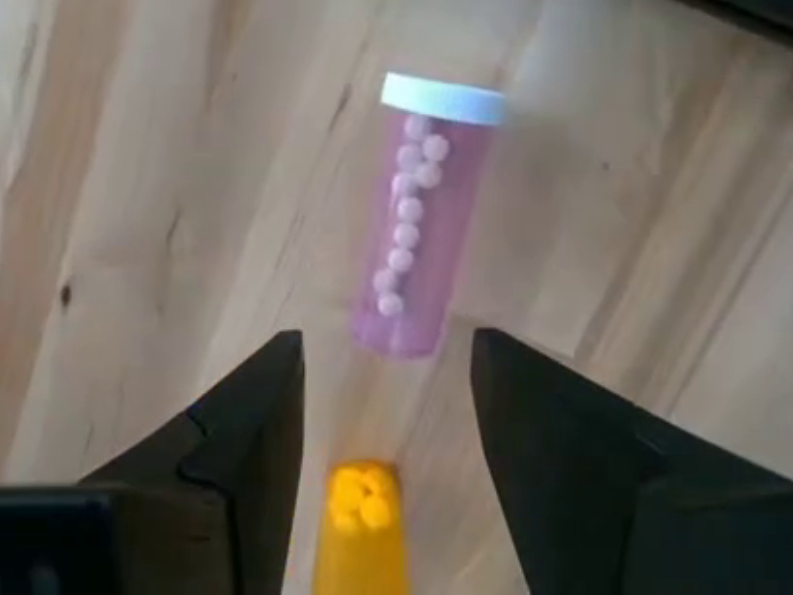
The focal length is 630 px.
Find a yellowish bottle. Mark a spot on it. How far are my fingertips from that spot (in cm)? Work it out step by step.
Where the fingertips would meet: pixel (397, 352), depth: about 10.9 cm
Yellowish bottle: pixel (361, 559), depth: about 15.2 cm
Ahead = object depth - fingertip depth = 15.2 - 10.9 = 4.3 cm
Right of the fingertips: about -0.5 cm
Down from the fingertips: about 5.8 cm
Distance = sqrt(ahead^2 + right^2 + down^2) = sqrt(4.3^2 + (-0.5)^2 + 5.8^2) = 7.2 cm
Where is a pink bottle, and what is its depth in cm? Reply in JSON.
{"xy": [448, 113], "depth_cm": 14.1}
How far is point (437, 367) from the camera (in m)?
0.172
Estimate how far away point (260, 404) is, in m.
0.076
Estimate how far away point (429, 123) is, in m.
0.146
